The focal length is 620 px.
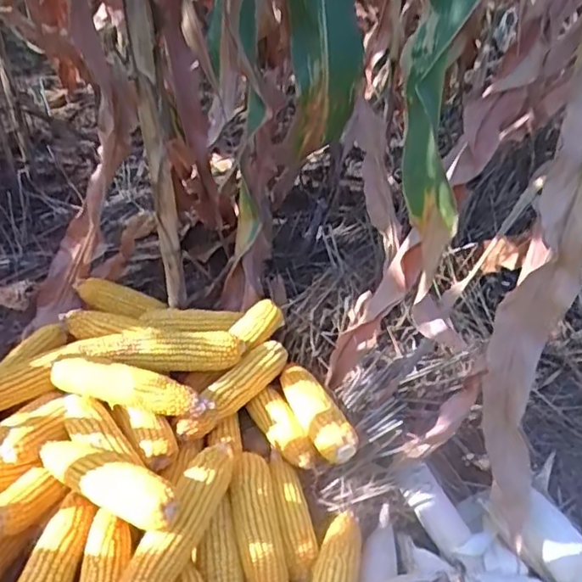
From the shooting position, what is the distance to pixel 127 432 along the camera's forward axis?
0.868 metres

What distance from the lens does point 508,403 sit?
2.560 feet

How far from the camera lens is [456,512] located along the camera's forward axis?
0.880m

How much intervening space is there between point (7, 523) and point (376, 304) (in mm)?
559

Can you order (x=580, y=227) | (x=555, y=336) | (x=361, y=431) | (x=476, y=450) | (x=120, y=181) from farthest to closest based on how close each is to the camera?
(x=120, y=181) → (x=555, y=336) → (x=476, y=450) → (x=361, y=431) → (x=580, y=227)

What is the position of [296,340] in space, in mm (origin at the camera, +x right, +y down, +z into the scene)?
(9, 85, 1058)

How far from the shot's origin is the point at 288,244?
4.555 feet

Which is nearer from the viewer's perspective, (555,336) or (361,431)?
(361,431)

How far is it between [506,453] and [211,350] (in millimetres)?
437

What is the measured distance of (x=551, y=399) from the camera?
108.1cm

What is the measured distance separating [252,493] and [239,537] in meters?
0.061

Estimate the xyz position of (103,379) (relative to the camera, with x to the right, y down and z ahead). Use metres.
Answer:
(-0.263, 0.124, 0.867)

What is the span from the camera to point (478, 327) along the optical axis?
1.057m

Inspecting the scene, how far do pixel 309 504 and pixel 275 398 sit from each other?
168 mm

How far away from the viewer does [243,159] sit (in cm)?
106.0

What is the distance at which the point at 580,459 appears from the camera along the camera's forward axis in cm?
98.3

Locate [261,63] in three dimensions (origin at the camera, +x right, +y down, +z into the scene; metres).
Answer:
(-0.050, -0.387, 1.054)

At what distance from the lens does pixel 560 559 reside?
0.774 m

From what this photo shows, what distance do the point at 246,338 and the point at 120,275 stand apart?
37.1 cm

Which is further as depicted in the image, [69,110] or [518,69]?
[69,110]

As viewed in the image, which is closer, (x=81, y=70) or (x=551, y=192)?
(x=551, y=192)

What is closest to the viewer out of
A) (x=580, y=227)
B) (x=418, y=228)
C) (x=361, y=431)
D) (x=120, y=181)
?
(x=580, y=227)

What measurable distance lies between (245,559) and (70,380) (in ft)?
1.121
